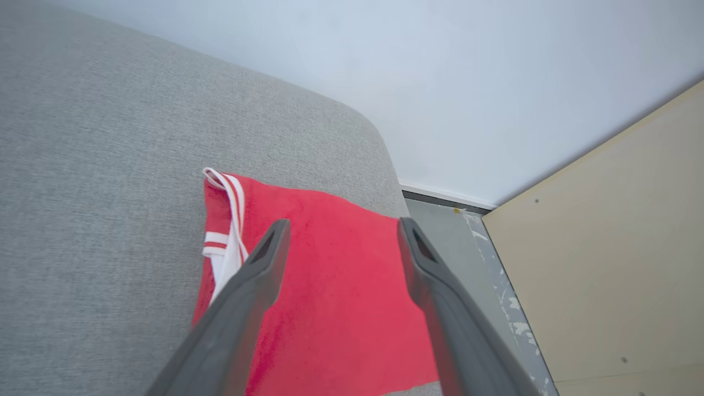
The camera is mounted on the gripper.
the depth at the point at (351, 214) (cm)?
23.9 cm.
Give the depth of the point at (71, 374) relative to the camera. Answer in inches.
5.1 in.
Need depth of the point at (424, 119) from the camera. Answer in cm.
60.7 cm.
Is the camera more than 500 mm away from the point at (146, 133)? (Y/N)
N.
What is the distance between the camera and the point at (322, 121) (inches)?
13.8 in.
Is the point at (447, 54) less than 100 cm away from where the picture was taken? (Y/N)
Y.
